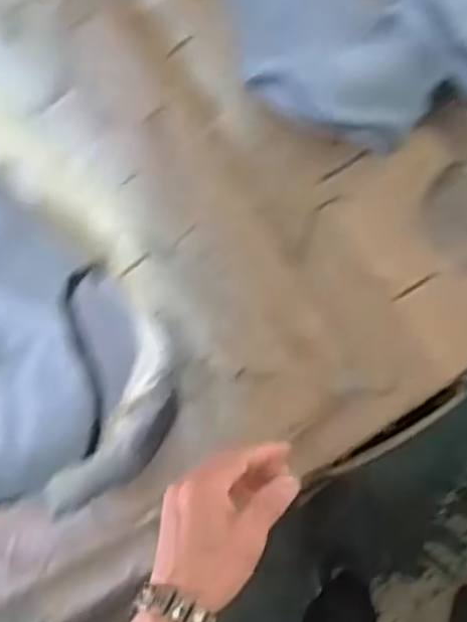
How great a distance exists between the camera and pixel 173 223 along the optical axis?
2.416 feet

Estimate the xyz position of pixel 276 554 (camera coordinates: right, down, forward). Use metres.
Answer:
(0.082, 0.467, 1.344)

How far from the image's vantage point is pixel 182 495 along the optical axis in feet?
1.59

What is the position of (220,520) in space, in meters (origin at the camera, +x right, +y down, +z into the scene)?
(-0.008, 0.141, 0.475)

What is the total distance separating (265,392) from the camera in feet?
2.25

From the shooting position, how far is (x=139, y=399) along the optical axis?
652 mm

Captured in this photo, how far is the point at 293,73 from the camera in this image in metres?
0.76

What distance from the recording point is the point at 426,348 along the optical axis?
69.0cm

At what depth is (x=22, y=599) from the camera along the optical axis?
0.74m

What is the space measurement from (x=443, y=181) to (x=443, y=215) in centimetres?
3.5

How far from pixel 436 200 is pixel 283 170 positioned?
15.5 centimetres

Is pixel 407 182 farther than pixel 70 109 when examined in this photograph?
No

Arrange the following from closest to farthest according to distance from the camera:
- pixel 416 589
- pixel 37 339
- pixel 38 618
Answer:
pixel 37 339 < pixel 38 618 < pixel 416 589

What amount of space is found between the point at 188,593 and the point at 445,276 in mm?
402

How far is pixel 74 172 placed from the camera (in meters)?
0.79

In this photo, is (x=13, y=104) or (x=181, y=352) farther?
(x=13, y=104)

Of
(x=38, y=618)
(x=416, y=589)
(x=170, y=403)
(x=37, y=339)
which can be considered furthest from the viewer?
(x=416, y=589)

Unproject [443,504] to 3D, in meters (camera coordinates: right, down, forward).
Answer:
(0.408, 0.377, 1.350)

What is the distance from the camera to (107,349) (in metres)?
0.58

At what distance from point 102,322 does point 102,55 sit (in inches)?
14.16

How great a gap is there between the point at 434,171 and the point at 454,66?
9.6 cm

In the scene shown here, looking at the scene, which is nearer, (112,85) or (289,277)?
(289,277)

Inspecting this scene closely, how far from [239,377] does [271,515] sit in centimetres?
21.9
